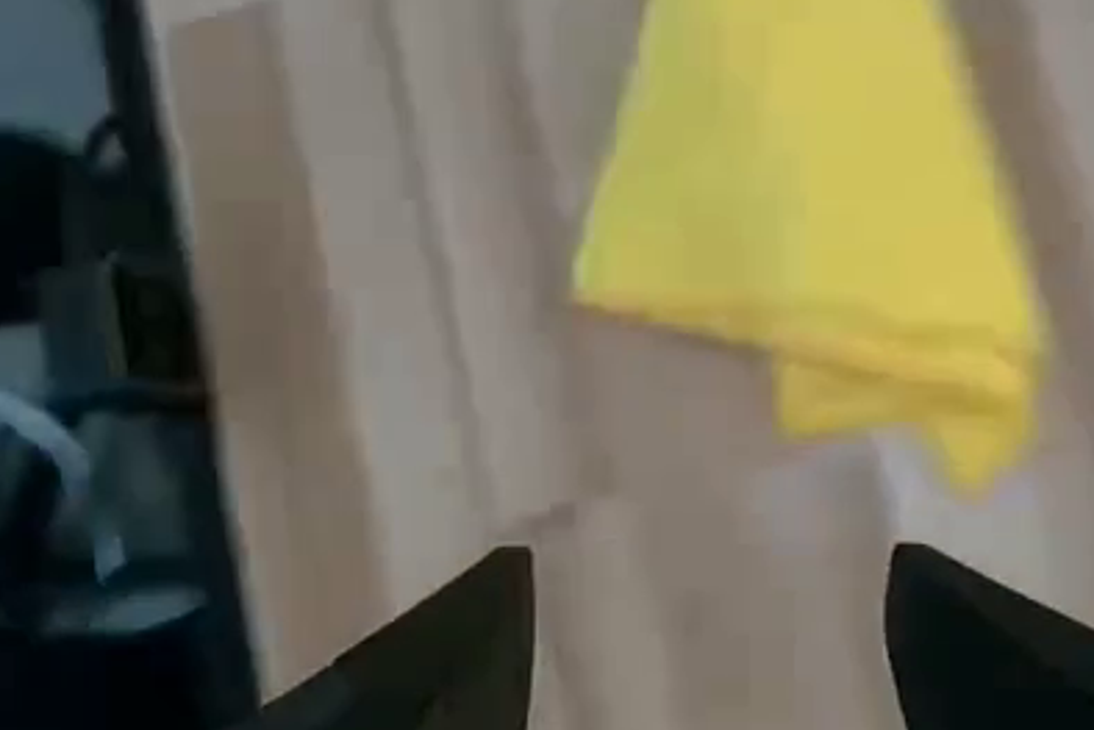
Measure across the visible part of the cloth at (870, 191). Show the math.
Actual size ≈ 14.1 cm
Edge pixels: (618, 126), (1018, 230)
Apparent size = √((1018 - 618)² + (230 - 126)²) = 413 px
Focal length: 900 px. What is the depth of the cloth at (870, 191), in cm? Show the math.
Distance from the camera = focal length · actual size / apparent size = 900 · 14.1 / 413 = 30.7 cm
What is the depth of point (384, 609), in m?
0.322
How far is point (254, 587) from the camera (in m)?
0.327
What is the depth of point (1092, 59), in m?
0.309
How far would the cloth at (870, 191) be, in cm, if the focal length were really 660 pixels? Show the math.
Distance from the camera = focal length · actual size / apparent size = 660 · 14.1 / 413 = 22.5 cm
